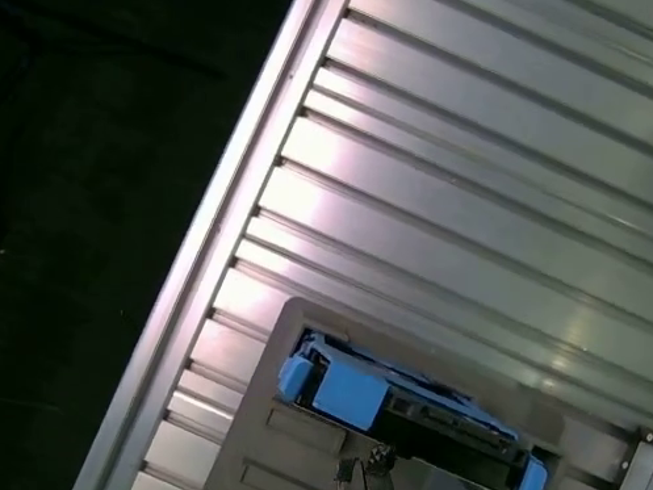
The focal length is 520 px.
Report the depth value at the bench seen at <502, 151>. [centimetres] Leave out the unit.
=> 38.1
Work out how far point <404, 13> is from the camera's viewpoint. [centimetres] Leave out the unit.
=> 38.8
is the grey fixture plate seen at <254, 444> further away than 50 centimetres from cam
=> no
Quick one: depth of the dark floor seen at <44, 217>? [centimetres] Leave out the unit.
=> 119.8
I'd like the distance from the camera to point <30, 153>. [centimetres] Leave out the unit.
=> 121.0
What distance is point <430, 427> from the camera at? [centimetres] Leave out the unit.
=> 21.4
